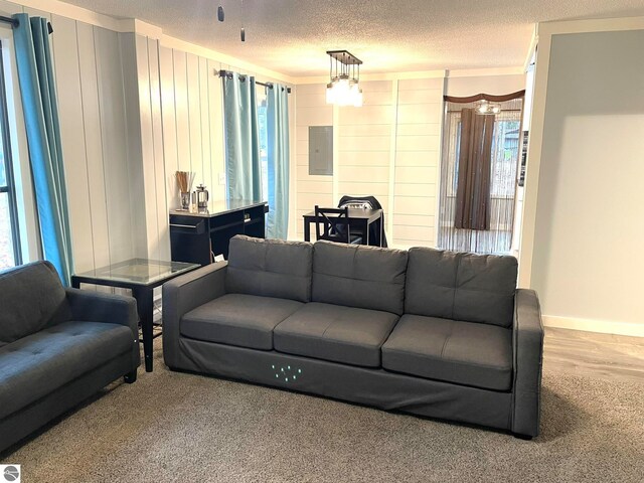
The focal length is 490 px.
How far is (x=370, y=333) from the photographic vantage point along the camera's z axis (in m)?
2.79

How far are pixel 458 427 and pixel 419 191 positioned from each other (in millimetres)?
4667

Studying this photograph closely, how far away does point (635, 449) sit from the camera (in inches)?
93.9

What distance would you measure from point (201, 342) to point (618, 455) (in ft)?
7.65

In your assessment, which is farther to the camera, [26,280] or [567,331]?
[567,331]

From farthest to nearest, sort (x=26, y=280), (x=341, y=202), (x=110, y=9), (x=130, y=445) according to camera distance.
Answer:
(x=341, y=202), (x=110, y=9), (x=26, y=280), (x=130, y=445)

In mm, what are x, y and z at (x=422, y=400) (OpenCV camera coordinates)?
(535, 853, 2602)

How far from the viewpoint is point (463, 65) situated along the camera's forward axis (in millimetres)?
6133

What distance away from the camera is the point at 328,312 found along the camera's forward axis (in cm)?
312

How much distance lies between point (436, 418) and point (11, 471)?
6.75 feet

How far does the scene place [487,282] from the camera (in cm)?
296

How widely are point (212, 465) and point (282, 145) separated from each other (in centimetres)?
506

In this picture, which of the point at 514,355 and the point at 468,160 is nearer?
the point at 514,355

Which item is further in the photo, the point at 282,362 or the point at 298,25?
the point at 298,25

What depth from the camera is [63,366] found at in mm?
2436

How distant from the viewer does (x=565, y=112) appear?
382cm

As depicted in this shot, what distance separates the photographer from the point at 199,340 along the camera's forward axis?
3078 mm

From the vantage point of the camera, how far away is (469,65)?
613 centimetres

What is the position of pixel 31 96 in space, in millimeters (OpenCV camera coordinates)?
(-1903, -953, 3189)

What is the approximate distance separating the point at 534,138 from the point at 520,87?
2.79 m

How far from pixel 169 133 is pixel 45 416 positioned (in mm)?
2860

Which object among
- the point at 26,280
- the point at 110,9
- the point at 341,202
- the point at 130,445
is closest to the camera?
the point at 130,445

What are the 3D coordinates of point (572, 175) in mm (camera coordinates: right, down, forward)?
(1996, -526, 3885)
